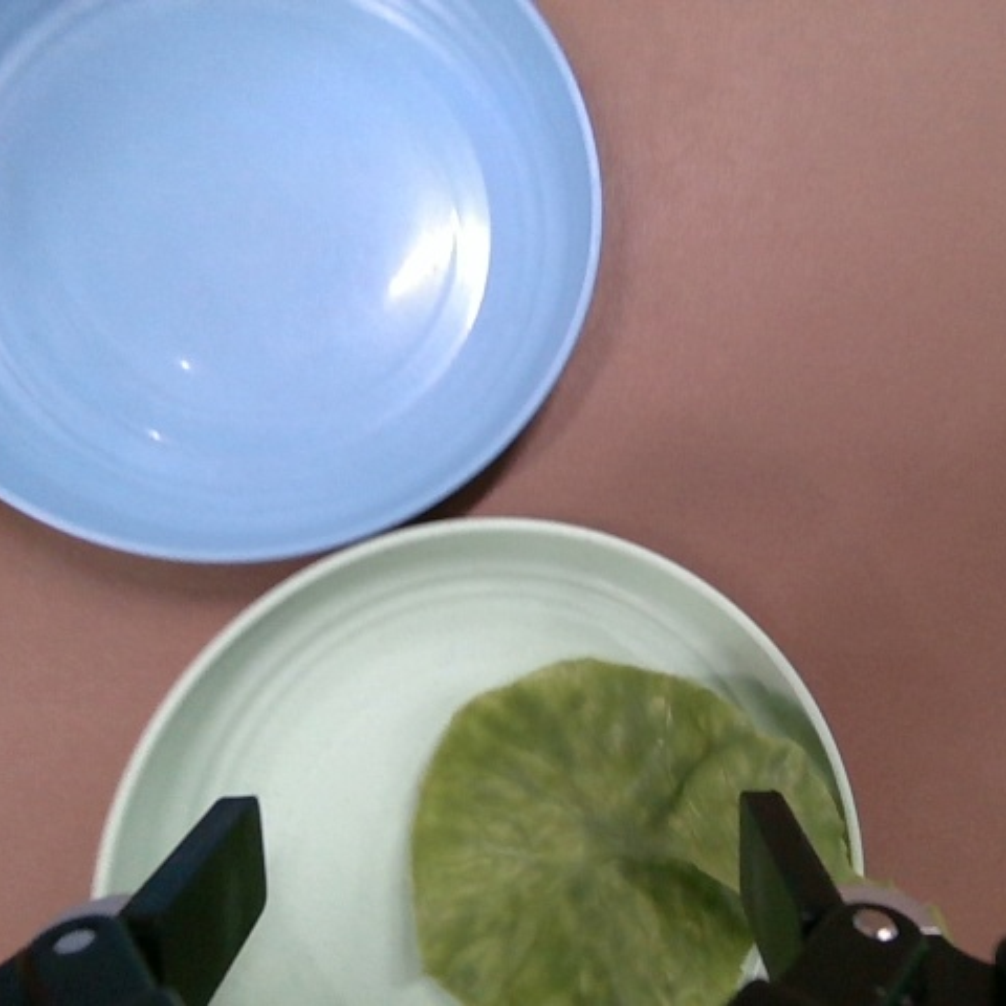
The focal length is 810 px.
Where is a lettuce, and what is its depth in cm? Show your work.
Pixel: (604, 839)
Edge pixels: (411, 832), (843, 832)
Apparent size = 843 - 411 = 432 px
Physical size ≈ 11.9 cm
Distance = focal length * physical size / apparent size = 810 * 11.9 / 432 = 22.3 cm
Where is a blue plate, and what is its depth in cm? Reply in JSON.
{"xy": [216, 252], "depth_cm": 23.2}
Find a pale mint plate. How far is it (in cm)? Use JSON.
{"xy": [300, 713], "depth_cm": 22.5}
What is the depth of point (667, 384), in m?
0.255
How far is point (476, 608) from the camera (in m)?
0.234
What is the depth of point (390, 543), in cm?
21.8
